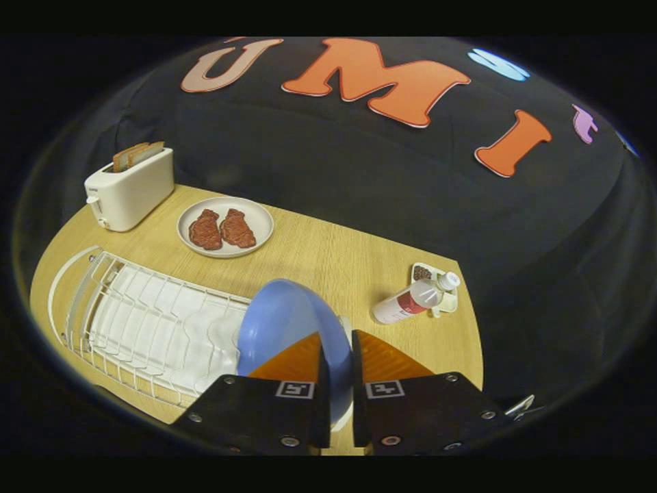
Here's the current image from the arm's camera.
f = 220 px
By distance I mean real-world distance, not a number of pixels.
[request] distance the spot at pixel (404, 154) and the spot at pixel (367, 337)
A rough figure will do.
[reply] Around 43 cm.
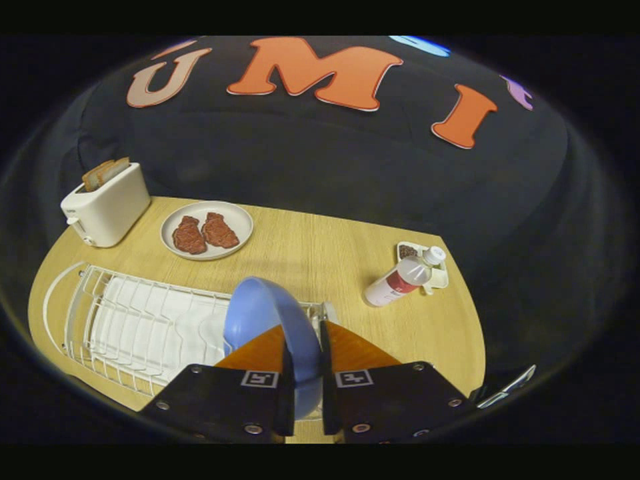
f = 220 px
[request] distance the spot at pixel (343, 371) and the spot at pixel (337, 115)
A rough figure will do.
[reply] Around 45 cm.
